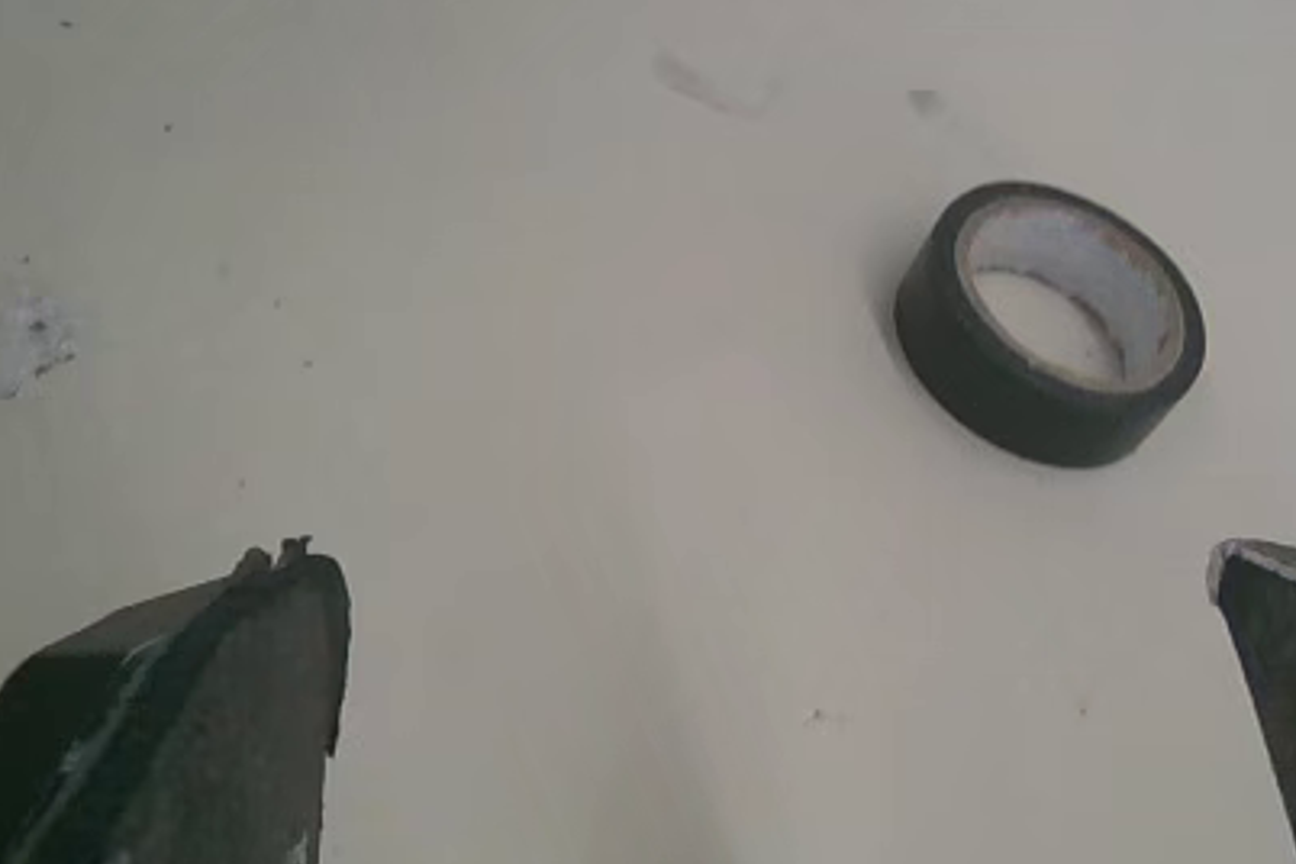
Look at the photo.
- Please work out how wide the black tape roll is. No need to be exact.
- around 5 centimeters
